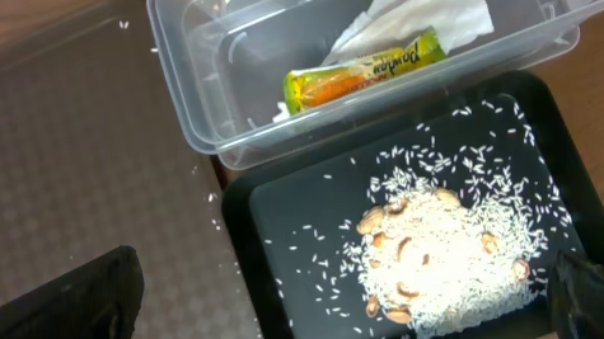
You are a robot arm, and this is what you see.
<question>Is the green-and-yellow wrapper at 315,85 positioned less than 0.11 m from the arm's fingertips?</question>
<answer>No</answer>
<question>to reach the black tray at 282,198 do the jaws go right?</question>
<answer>No</answer>
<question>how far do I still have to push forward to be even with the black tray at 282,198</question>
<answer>Approx. 0.229 m</answer>
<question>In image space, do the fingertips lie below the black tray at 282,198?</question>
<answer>Yes</answer>
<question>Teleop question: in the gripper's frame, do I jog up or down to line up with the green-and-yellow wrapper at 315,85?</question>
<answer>Down</answer>
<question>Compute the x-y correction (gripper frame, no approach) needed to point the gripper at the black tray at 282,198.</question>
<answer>Left 0.050 m, down 0.127 m</answer>
